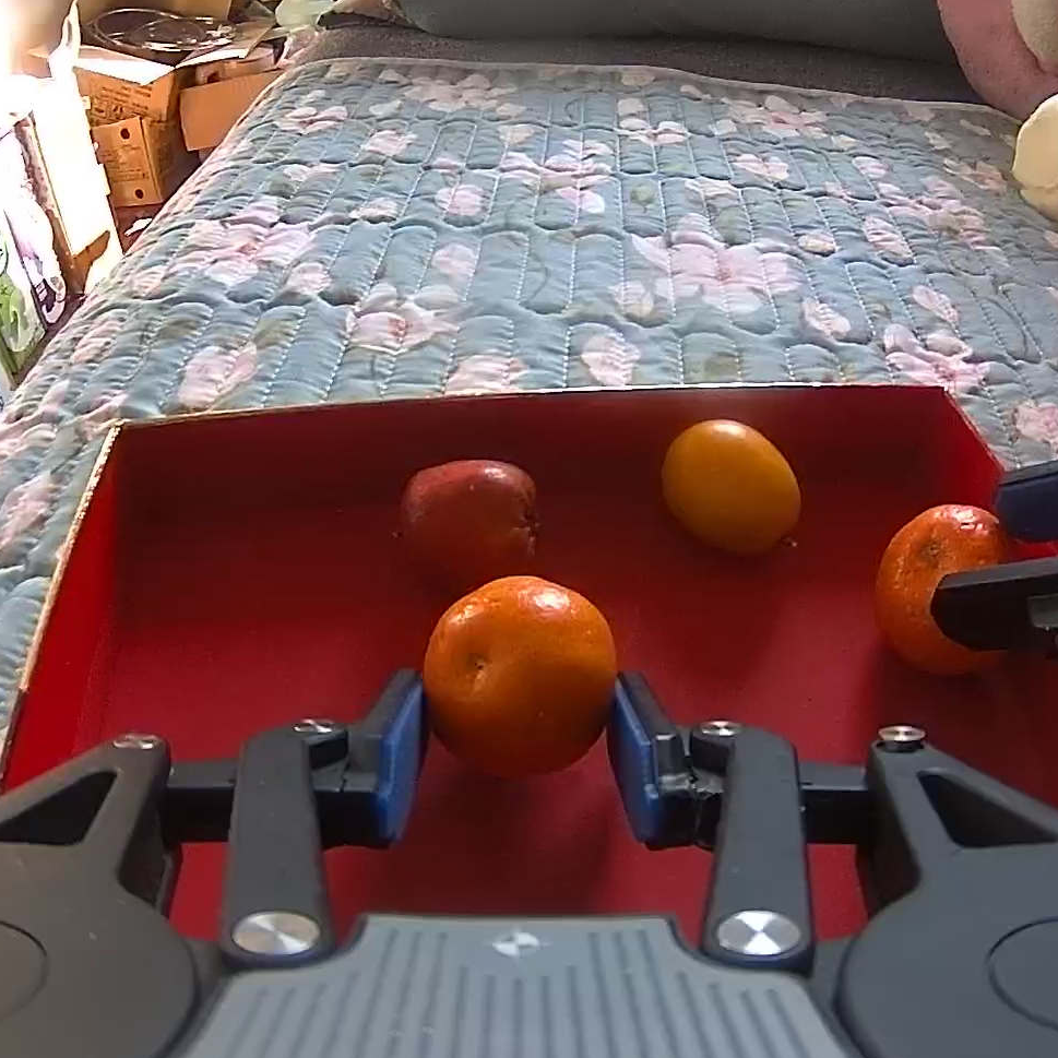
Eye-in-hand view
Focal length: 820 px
[request] Would a person facing the camera see the yellow-orange citrus to the left of the dark red apple-like fruit near 471,514?
[reply] yes
[request] Trimming a strip off just one side edge, which side, right or left, would you crop to cut out the dark red apple-like fruit near 471,514 but keep the yellow-orange citrus?
[reply] left
[request] Moving sideways at a steady speed, the shallow red tray near 258,580 would exit the picture slowest by heading which way, left or right?
[reply] right
